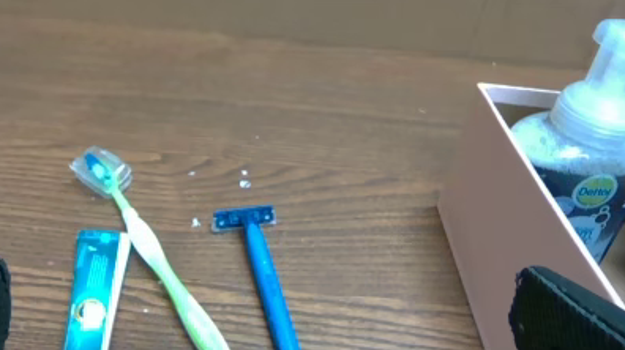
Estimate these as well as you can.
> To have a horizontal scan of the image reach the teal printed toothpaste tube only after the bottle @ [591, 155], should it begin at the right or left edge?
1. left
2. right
2
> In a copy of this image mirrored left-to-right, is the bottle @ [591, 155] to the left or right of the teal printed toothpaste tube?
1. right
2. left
2
